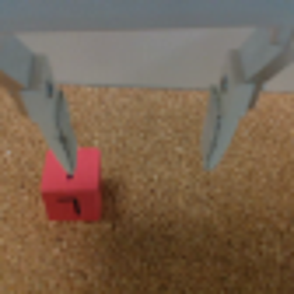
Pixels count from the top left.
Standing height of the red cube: 3.5 cm
